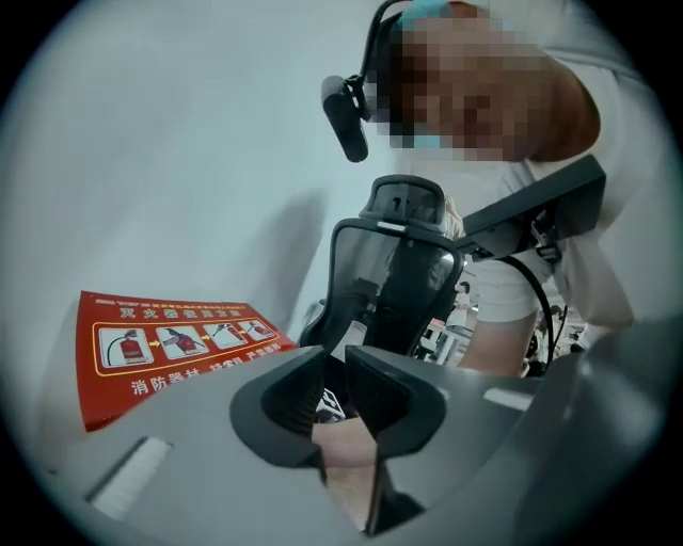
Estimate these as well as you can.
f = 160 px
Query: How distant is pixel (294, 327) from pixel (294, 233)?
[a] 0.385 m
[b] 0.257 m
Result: [a]
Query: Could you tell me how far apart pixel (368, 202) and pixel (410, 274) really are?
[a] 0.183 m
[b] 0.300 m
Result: [b]
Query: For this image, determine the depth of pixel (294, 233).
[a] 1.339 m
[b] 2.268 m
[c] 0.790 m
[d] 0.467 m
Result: [d]
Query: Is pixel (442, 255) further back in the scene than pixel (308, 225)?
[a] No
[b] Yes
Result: [a]
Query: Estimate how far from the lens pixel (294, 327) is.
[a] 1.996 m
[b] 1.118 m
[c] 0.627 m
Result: [c]
